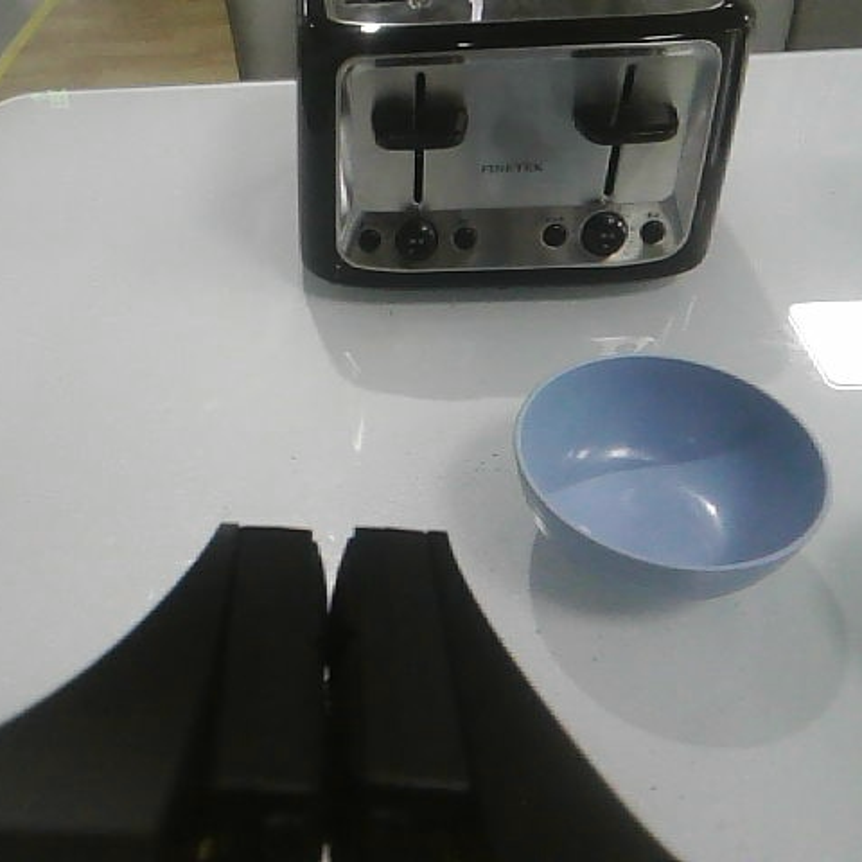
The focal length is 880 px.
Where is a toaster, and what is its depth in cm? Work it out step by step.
Pixel: (489, 142)
Endpoints: (299, 142), (730, 142)
Span in pixels = 730 - 299 = 431 px
True span ~ 25.1 cm
Depth = focal length * true span / span in pixels = 880 * 25.1 / 431 = 51.2 cm
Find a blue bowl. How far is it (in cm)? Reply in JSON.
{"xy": [668, 474], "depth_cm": 45.1}
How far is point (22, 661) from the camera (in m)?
0.402
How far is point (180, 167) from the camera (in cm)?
74.3
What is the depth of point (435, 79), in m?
0.494
